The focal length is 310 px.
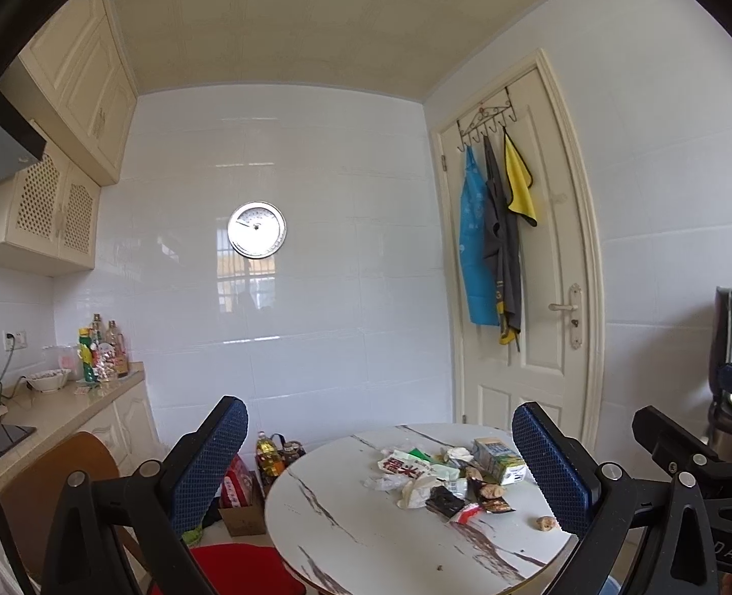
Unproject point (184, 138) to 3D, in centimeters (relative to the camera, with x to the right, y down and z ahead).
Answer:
(-102.5, -89.7, 142.7)

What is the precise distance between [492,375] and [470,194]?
997 millimetres

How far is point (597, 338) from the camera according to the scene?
98.1 centimetres

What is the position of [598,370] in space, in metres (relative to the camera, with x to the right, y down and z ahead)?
(0.895, 0.272, 0.975)

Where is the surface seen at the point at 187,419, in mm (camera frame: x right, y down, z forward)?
(-915, 604, 1365)

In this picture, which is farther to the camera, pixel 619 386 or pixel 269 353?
pixel 269 353

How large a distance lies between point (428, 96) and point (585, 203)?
1.526 meters

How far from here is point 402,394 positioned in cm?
181.5

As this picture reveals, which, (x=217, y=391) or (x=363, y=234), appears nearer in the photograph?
(x=217, y=391)

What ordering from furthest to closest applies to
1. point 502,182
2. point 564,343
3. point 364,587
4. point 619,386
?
point 502,182
point 564,343
point 619,386
point 364,587

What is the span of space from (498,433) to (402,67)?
2060 mm

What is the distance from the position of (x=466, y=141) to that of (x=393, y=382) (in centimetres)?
149.2

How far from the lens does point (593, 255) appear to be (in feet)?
3.224

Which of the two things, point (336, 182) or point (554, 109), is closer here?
point (554, 109)

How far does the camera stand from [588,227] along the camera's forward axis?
3.262 ft

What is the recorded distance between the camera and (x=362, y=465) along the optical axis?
1.977 feet

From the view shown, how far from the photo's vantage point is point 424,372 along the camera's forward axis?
74.03 inches

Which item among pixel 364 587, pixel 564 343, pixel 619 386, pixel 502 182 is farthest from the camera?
pixel 502 182

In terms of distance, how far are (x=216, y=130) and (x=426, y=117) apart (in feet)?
4.650

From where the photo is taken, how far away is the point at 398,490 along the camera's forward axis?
1.610 ft

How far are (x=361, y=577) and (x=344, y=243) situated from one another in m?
1.590

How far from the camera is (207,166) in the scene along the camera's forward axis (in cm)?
147.7

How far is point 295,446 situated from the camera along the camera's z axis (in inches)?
59.29
